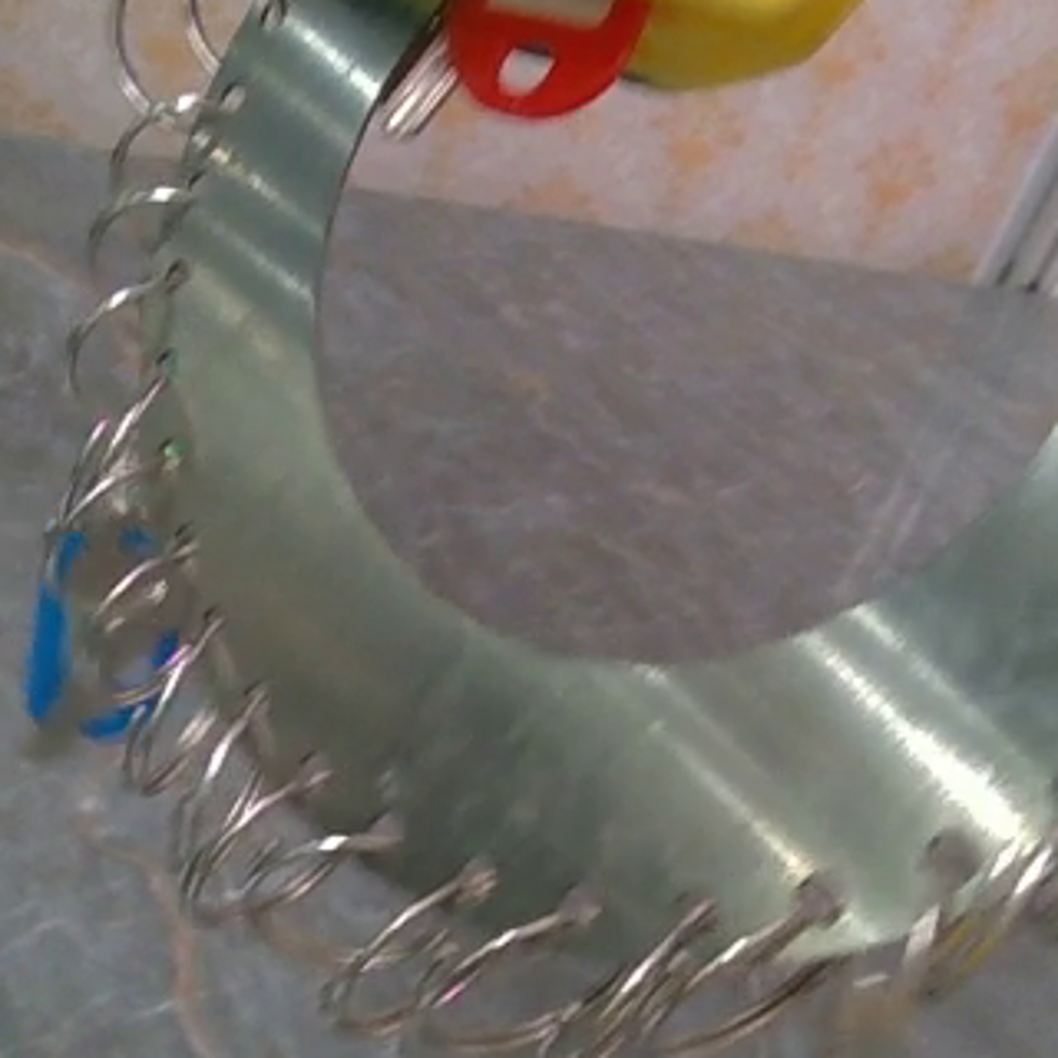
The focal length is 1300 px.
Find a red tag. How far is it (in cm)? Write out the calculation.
Position in the image: (543, 28)
Opposite edges: (448, 29), (622, 67)
Apparent span = √((622 − 448)² + (67 − 29)²) = 178 px
True span ≈ 2.1 cm
Distance = focal length × true span / apparent span = 1300 × 2.1 / 178 = 15.3 cm
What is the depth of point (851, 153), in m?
0.771
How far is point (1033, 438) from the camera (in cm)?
62.0
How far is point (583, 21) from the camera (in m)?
0.138
